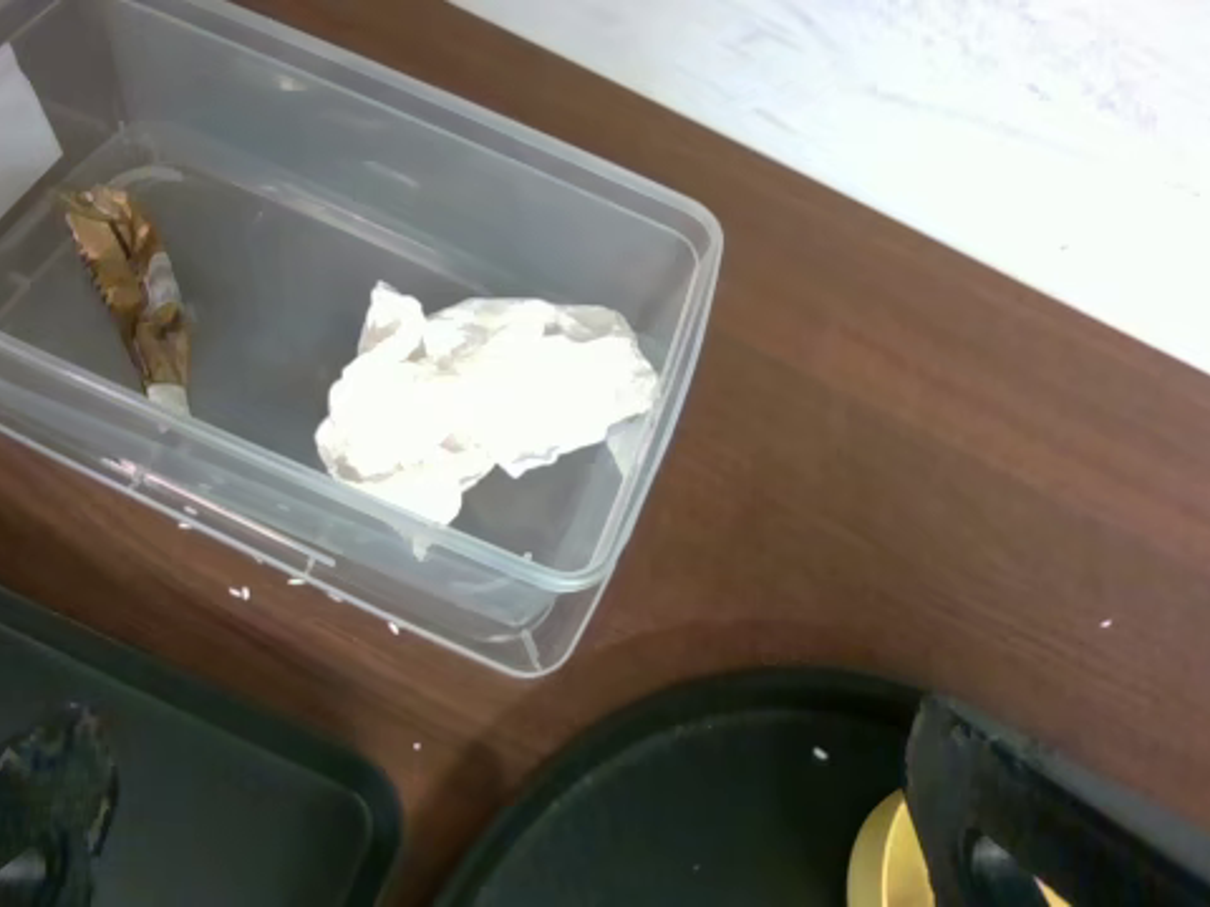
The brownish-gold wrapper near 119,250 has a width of 1.3 inches.
